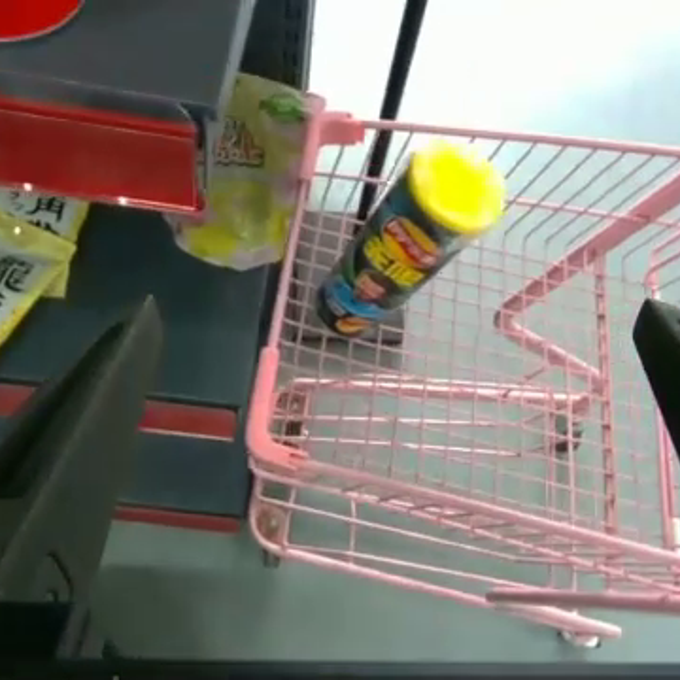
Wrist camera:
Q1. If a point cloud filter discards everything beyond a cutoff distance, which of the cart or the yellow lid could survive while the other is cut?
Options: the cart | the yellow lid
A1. the yellow lid

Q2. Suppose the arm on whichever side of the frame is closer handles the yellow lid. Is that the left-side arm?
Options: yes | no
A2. no

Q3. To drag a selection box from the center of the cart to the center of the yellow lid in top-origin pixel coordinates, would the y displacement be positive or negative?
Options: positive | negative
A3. negative

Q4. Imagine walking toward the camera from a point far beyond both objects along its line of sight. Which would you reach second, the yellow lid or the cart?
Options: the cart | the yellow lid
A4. the yellow lid

